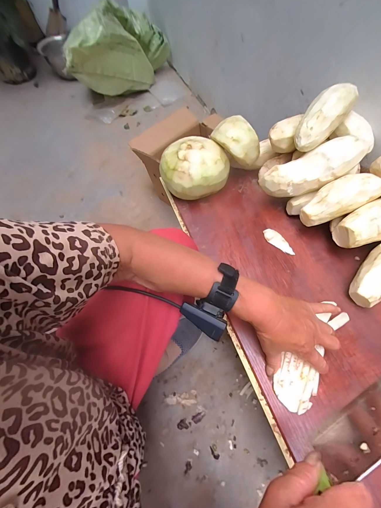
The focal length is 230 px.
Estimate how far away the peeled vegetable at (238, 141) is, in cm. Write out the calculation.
Edge pixels: (219, 123), (257, 158)
Real span ~ 11.0 cm
Apparent span = sqrt((257 - 219)**2 + (158 - 123)**2) = 52 px
Depth = focal length * real span / apparent span = 230 * 11.0 / 52 = 48.7 cm
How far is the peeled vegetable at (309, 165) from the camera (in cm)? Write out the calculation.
Edge pixels: (265, 192), (367, 144)
Real span ~ 21.1 cm
Apparent span = sqrt((367 - 265)**2 + (192 - 144)**2) = 113 px
Depth = focal length * real span / apparent span = 230 * 21.1 / 113 = 42.9 cm
